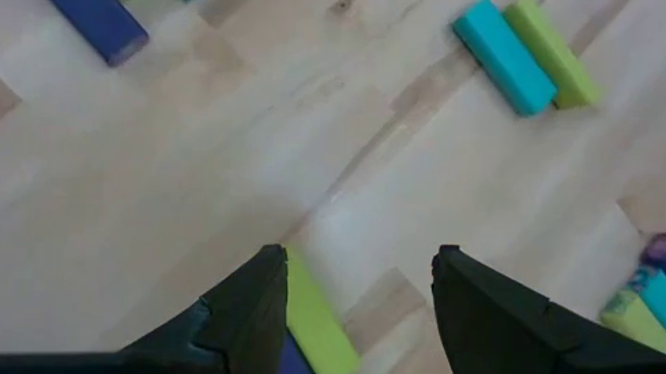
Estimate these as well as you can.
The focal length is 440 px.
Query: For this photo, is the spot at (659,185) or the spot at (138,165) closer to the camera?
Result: The spot at (138,165).
